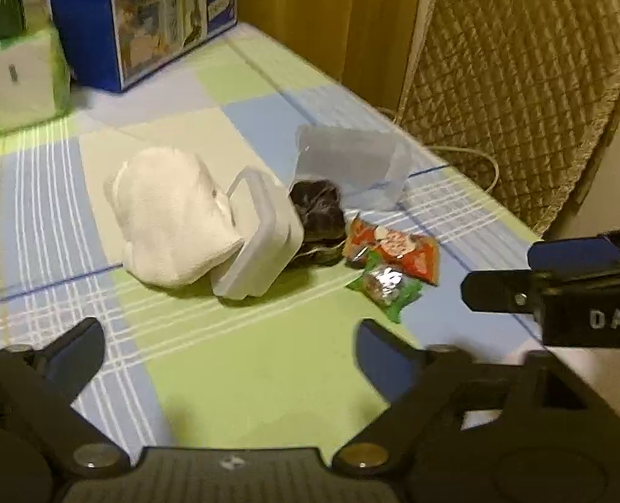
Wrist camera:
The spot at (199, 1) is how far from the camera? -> 51.3 cm
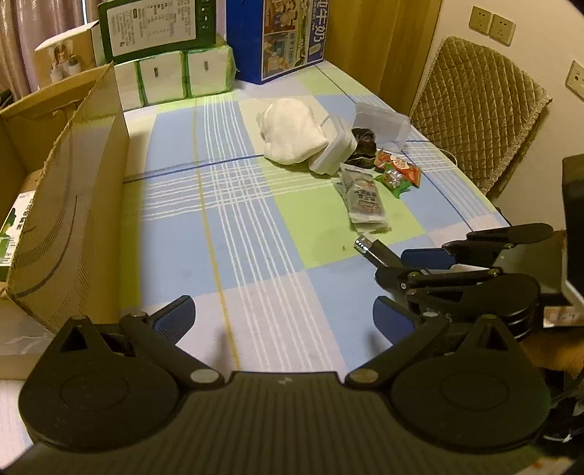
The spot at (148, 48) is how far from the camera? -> 34.5 cm
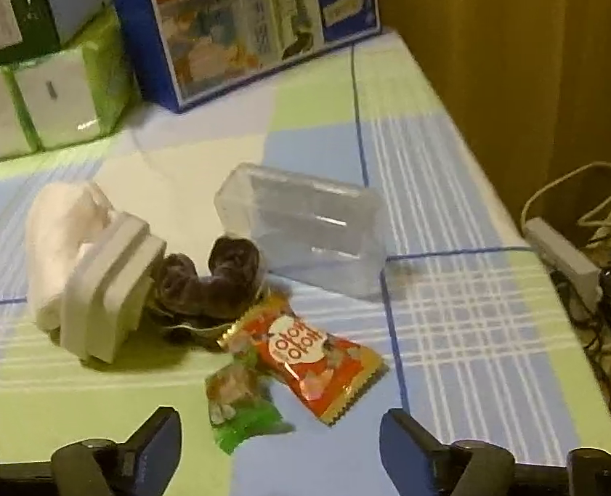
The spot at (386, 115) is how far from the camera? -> 45.1 cm
